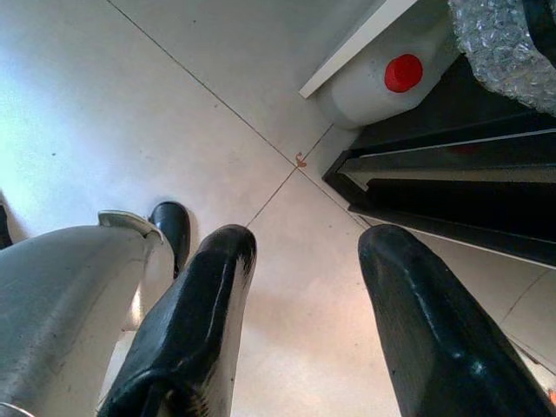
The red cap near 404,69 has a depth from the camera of 44.8 cm.
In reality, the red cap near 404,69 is 5.0 cm wide.
